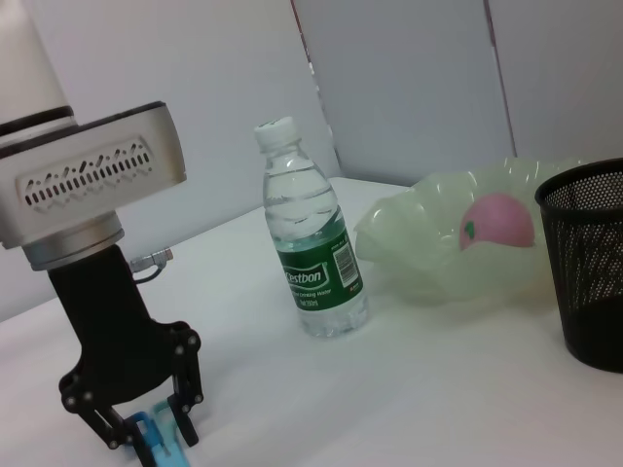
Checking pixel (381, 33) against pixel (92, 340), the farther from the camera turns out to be pixel (381, 33).
